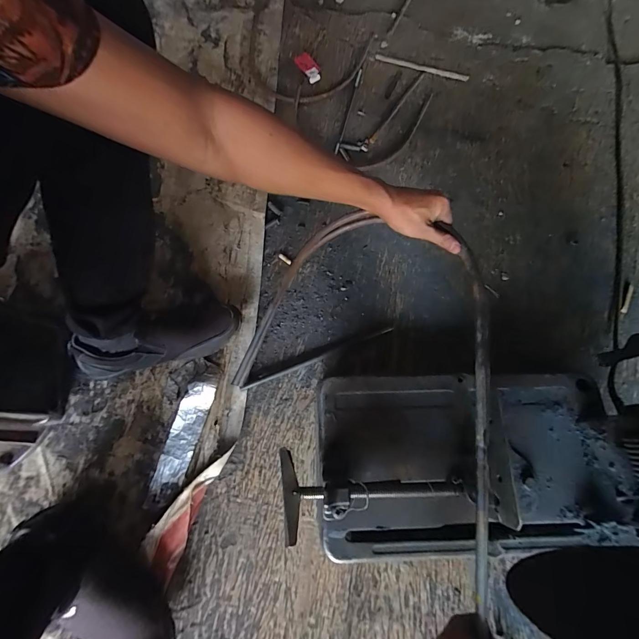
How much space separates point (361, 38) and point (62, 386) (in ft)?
3.378

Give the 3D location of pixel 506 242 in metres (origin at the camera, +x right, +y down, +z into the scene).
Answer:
(0.380, -0.156, 0.684)

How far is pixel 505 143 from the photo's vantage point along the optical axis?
2.472ft

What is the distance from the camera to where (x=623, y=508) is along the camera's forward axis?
1.424ft

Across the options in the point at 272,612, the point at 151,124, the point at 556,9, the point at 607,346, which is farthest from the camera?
the point at 556,9

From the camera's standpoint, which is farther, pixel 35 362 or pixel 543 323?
pixel 543 323

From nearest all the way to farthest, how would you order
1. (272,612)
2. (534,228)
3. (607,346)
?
(272,612) < (607,346) < (534,228)

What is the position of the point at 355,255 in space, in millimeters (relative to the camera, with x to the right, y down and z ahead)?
(73, -131, 684)

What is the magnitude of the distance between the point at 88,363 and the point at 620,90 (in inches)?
49.61

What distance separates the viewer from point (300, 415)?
58.2 cm

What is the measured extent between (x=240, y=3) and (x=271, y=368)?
98.1cm

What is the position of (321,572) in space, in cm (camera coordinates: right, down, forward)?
(0.2, 38.2, 51.0)

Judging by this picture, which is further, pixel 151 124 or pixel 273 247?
pixel 273 247

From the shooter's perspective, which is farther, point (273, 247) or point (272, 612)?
point (273, 247)

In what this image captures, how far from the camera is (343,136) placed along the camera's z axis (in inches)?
29.79

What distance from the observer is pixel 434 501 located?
47.5 cm

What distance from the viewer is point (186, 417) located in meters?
0.566

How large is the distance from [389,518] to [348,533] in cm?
6.0

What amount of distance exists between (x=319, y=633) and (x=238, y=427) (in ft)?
1.033

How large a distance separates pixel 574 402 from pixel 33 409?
0.836 m

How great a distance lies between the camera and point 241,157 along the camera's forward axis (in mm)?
342

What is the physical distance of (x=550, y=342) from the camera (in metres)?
0.635

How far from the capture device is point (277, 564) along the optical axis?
514mm
